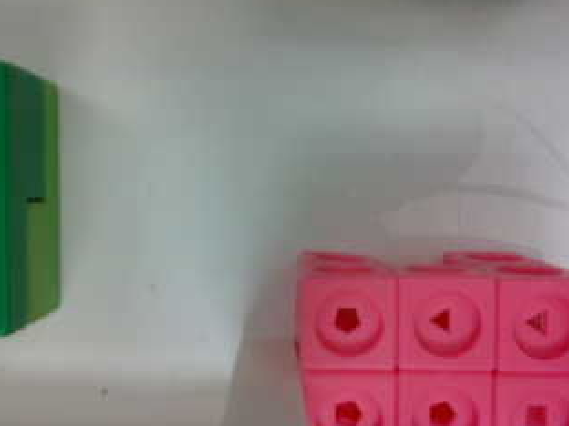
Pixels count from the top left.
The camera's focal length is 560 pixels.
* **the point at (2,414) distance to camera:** 14.4 cm
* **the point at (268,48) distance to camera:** 14.4 cm
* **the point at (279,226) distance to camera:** 14.4 cm
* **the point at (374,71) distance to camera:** 14.4 cm
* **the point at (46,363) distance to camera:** 14.4 cm
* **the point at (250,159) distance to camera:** 14.4 cm
